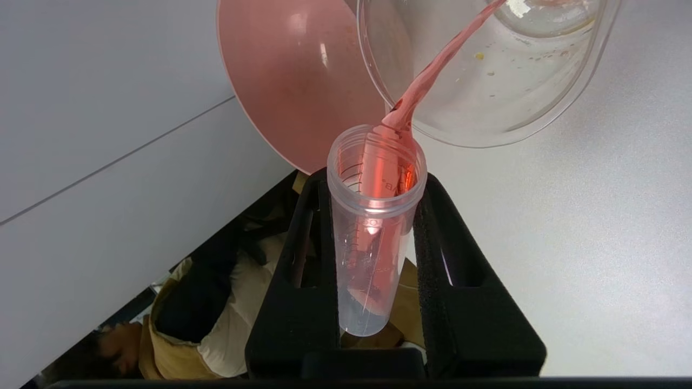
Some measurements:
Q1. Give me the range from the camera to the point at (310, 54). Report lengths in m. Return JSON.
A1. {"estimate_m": 0.288}

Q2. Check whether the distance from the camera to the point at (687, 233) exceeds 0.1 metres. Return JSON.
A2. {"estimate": true}

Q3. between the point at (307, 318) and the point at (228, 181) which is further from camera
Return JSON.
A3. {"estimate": "point at (228, 181)"}

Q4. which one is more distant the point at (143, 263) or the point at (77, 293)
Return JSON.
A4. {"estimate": "point at (143, 263)"}

